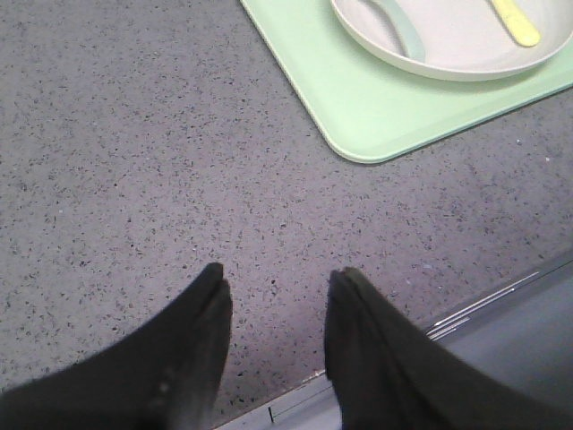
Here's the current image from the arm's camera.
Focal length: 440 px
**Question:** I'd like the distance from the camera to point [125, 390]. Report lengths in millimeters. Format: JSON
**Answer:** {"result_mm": 64}

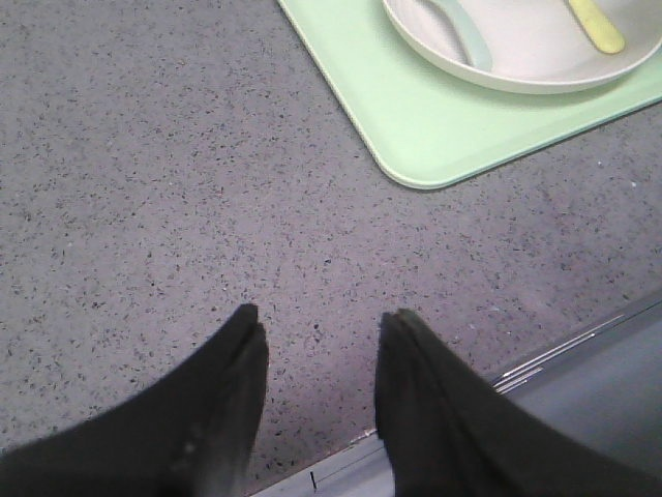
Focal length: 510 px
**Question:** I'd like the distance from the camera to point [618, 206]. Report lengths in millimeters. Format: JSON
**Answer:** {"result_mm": 326}

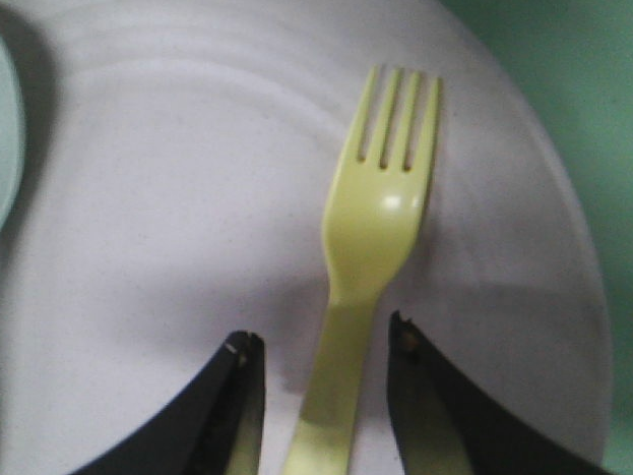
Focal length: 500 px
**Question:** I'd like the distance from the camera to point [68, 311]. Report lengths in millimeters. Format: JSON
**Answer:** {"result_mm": 151}

